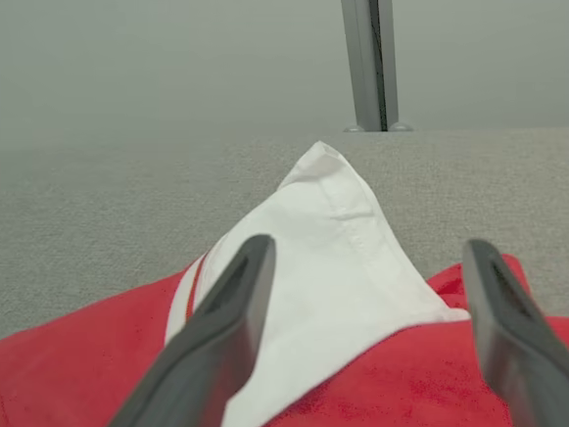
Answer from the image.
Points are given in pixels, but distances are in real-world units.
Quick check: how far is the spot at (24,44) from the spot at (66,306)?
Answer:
about 67.5 centimetres
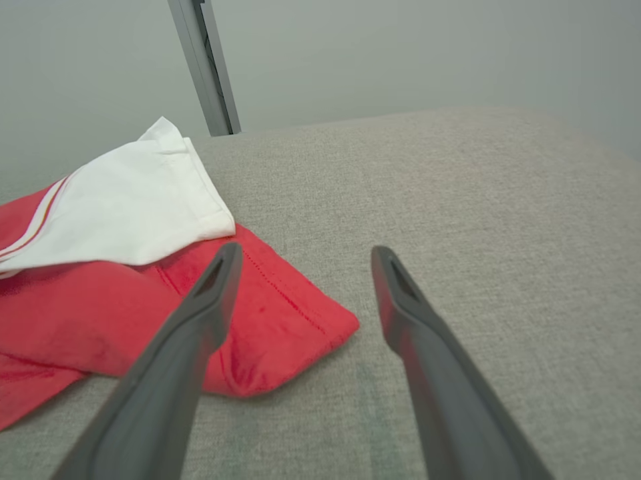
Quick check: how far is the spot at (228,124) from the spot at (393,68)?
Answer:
about 32.7 centimetres
